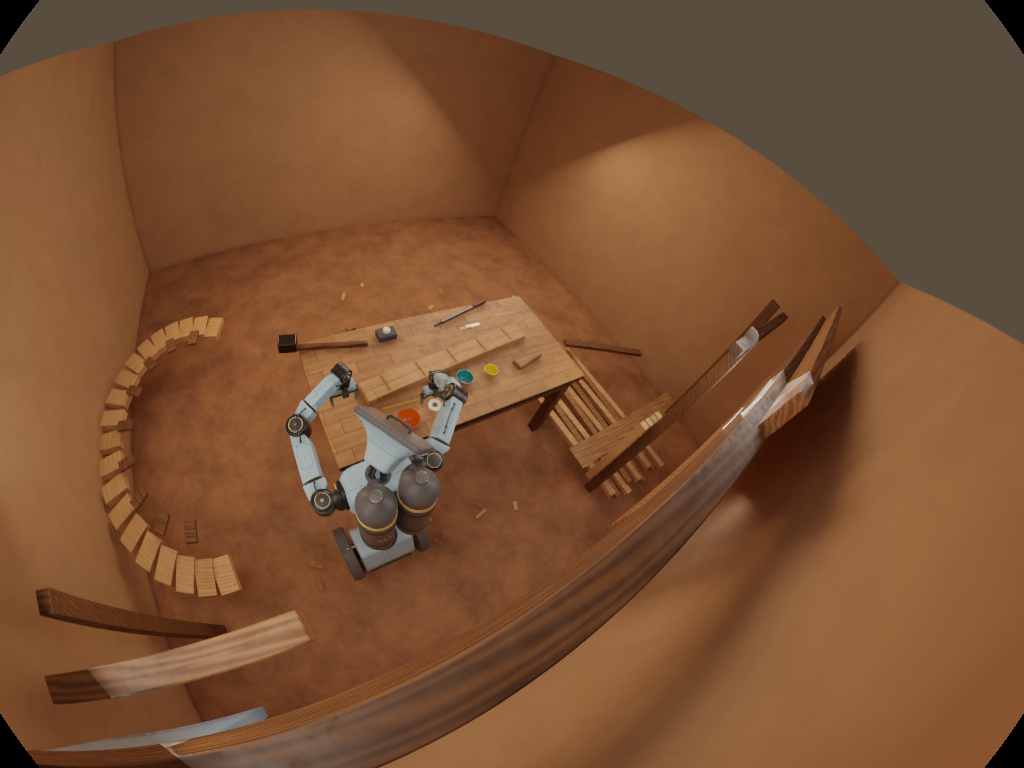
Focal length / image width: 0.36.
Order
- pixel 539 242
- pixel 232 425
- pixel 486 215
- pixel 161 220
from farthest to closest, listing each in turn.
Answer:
pixel 486 215
pixel 539 242
pixel 161 220
pixel 232 425

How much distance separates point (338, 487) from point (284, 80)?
3.948m

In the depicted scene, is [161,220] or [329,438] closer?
[329,438]

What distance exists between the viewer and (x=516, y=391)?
93.39 inches

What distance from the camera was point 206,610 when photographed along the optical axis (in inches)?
57.46

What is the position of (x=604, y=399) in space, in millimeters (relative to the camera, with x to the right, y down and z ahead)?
(899, 151, 3489)

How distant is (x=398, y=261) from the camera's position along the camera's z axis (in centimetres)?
409.9

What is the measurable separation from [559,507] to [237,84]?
5.046 meters

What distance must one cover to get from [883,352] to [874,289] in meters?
1.585

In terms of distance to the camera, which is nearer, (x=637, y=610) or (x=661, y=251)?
(x=637, y=610)

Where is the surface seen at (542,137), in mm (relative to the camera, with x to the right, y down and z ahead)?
(421, -3405, 4272)

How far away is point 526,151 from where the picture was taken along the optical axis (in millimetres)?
4588

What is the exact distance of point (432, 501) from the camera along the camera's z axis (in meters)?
1.129

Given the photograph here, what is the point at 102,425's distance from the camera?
4.494ft

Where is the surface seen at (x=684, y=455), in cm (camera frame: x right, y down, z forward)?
(187.7, 77.8, 364.3)

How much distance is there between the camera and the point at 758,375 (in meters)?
3.057

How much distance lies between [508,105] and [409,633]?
577.7cm

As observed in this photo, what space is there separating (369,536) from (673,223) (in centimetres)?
379.8

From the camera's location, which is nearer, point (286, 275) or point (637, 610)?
point (637, 610)

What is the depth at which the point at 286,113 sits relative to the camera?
8.486ft

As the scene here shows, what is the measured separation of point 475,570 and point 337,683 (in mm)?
1255

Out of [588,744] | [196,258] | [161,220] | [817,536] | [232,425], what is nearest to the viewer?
[588,744]

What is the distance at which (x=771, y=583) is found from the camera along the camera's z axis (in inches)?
22.73
